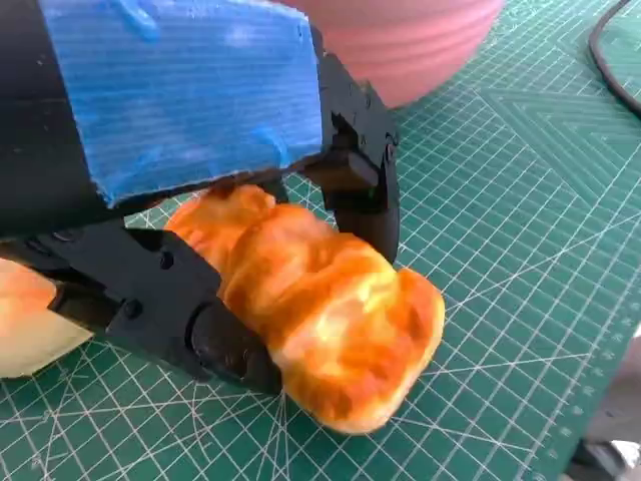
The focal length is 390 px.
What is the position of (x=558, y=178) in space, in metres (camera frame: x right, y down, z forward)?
(0.130, -0.035, 0.211)

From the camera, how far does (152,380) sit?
152 mm

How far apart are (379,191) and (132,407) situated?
0.392 ft

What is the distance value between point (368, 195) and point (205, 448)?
10.3 cm

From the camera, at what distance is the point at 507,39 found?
1.031 ft

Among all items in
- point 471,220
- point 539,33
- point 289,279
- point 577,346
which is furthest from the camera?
point 539,33

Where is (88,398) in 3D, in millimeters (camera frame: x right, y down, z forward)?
(-88, 59, 149)

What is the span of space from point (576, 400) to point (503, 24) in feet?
1.04

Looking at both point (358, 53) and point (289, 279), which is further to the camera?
point (358, 53)

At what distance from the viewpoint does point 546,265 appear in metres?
0.18

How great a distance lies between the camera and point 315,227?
132mm

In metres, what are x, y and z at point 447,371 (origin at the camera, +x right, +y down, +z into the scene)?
(0.049, 0.049, 0.149)

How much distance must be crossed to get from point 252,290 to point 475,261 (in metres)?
0.11

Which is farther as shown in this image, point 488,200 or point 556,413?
point 488,200

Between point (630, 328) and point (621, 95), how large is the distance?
0.580 feet

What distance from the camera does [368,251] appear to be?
4.97 inches

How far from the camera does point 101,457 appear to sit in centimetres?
13.5

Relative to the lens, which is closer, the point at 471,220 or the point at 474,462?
the point at 474,462

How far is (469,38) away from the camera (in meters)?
0.18

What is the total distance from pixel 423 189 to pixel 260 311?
0.13 metres

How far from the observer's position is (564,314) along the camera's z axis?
161 millimetres

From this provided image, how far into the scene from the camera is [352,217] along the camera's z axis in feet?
0.43

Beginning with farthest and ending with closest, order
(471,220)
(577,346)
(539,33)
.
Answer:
1. (539,33)
2. (471,220)
3. (577,346)
